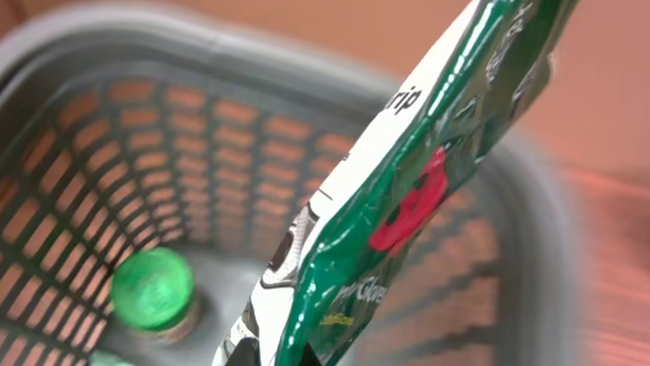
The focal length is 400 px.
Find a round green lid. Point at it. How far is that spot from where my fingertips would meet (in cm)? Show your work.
Where the fingertips would meet: at (271, 358), depth ≈ 9.5 cm
Round green lid: at (152, 278), depth ≈ 32.4 cm
Ahead = object depth - fingertip depth = 32.4 - 9.5 = 22.9 cm
Right of the fingertips ≈ -9.8 cm
Down from the fingertips ≈ 1.6 cm
Distance = √(ahead² + right² + down²) = √(22.9² + (-9.8)² + 1.6²) = 25.0 cm
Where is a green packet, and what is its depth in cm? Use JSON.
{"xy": [340, 279], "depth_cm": 9.2}
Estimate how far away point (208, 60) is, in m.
0.22
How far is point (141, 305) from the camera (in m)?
0.31
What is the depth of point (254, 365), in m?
0.08
